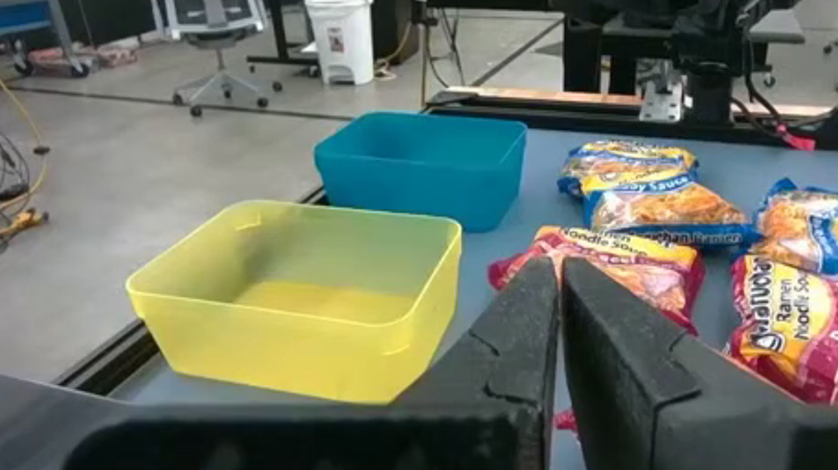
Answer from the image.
<question>How far in front of the tool tip does the blue bin near (467, 173) sit along the tool axis, ignoring sideways offset (metres)?</question>
<answer>Roughly 0.385 metres</answer>
<question>What's the lateral misalignment of the blue bin near (467, 173) relative to the jaws (metres)?</question>
<answer>Left 0.042 metres</answer>
